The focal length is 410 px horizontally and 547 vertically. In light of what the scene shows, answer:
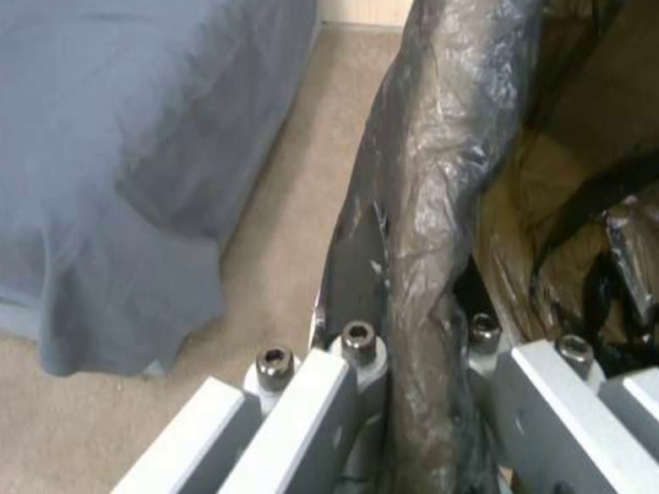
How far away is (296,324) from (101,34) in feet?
1.198

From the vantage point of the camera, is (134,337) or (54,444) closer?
(134,337)

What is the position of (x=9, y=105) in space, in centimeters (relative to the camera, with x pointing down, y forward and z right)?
(-10.6, 41.8, -31.8)

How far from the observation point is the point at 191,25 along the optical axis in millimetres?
488

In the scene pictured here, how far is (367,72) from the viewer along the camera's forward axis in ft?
3.024

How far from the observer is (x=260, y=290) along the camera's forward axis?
0.639 m

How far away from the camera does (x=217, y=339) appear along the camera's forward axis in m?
0.602

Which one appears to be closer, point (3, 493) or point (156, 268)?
point (156, 268)

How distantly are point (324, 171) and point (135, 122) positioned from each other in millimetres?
402

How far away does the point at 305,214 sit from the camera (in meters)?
0.713

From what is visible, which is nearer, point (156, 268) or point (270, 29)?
point (156, 268)

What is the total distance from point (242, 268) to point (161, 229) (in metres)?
0.250

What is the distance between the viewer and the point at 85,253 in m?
0.365

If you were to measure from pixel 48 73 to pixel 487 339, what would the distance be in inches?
19.81

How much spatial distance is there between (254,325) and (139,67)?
29.7 centimetres

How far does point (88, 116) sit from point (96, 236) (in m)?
0.097

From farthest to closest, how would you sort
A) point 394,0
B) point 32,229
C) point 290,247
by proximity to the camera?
point 394,0, point 290,247, point 32,229

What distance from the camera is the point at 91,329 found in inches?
15.74

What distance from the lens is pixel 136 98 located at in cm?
41.8

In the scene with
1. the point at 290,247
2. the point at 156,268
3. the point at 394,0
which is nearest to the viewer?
the point at 156,268

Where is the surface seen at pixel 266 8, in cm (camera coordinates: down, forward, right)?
(-26.0, 60.3, -9.1)

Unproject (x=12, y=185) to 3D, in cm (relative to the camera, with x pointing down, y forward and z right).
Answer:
(-4.0, 36.0, -27.1)

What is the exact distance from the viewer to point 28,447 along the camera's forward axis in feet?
1.778
